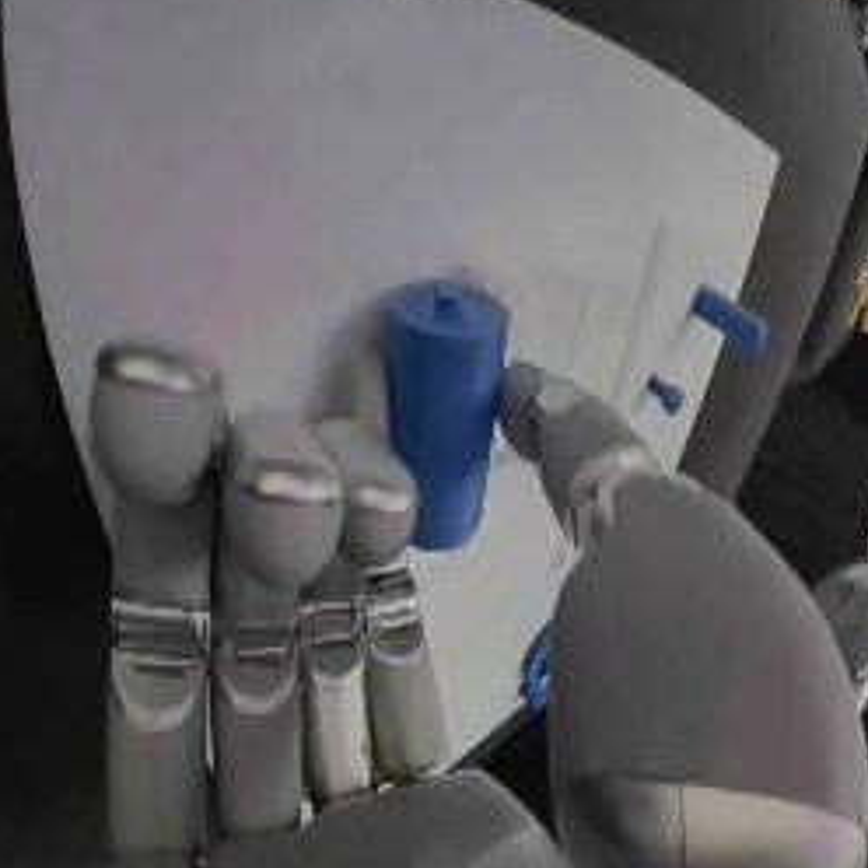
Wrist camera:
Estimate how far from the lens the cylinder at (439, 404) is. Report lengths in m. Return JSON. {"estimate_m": 0.115}
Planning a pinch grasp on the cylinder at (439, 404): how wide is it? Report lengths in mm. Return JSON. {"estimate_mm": 28}
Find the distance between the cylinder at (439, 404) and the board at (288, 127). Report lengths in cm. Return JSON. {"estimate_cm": 6.3}
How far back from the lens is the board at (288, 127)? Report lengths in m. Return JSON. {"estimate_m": 0.085}
